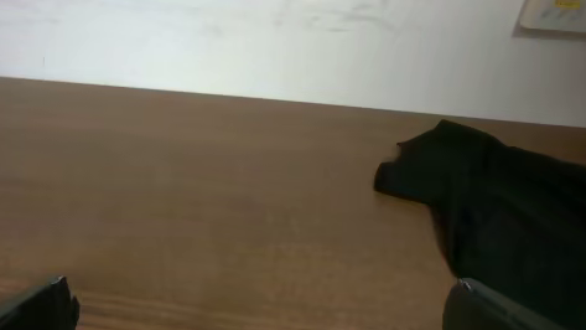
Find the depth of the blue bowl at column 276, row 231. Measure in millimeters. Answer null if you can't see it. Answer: null
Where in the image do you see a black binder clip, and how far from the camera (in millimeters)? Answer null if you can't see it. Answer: null
I'd like the distance from the camera to pixel column 156, row 231. Measure in millimeters. Answer: I'd say 347 millimetres.
Depth reading at the black shirt at column 537, row 226 in millimeters? Answer null if you can't see it. Answer: 402 millimetres or so.
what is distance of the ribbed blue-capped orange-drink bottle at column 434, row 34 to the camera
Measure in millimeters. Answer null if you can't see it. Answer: null
